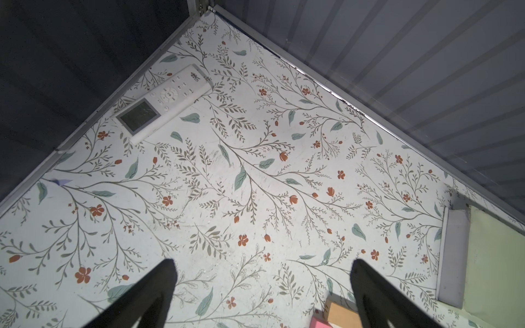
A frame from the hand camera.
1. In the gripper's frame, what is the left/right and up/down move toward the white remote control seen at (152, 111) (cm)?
17.4cm to the left; 2.6cm up
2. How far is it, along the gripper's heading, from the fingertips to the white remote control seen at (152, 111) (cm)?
Approx. 23.2cm
